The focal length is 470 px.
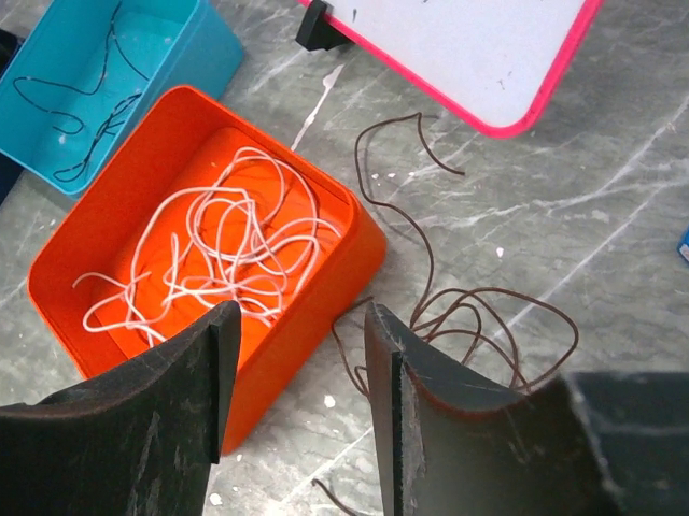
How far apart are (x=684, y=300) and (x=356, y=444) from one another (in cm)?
18.1

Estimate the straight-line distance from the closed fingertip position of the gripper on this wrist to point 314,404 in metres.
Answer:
0.147

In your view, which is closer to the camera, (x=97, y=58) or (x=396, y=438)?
(x=396, y=438)

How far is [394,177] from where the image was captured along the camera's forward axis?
30.4 cm

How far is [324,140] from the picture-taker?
331 mm

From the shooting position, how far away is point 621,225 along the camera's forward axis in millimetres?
252

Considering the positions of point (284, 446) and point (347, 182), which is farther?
point (347, 182)

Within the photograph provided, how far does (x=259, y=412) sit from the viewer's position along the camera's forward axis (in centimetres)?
27.9

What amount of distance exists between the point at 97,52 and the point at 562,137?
1.389 ft

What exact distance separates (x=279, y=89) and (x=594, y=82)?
215 millimetres

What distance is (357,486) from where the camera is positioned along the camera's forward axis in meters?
0.257

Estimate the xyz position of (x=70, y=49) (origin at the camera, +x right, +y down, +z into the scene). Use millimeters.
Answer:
(-261, -198, 426)

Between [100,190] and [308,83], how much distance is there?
0.564ft

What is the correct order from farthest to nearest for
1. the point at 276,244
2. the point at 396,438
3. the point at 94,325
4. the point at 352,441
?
the point at 94,325
the point at 276,244
the point at 352,441
the point at 396,438

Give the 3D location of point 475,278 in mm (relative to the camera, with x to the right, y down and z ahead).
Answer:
(74, 12, 269)

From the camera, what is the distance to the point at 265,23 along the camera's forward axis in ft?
1.264

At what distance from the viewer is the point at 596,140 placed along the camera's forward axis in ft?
0.882

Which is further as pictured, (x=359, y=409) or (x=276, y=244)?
(x=276, y=244)

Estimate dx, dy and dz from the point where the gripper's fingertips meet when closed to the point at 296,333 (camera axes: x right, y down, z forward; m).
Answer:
(-0.013, 0.024, 0.109)

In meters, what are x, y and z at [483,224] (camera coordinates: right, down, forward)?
(0.081, -0.020, 0.276)

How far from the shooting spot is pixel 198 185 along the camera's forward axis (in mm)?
352

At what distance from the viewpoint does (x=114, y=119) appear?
1.340ft

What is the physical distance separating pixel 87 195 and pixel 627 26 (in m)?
0.363

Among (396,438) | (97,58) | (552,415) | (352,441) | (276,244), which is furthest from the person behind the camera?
(97,58)

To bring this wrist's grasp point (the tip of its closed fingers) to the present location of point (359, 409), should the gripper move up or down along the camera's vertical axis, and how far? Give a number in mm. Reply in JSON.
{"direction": "down", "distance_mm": 69}

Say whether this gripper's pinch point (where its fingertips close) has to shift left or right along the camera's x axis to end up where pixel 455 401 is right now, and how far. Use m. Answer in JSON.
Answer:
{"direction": "right", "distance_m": 0.030}

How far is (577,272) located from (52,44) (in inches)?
18.68
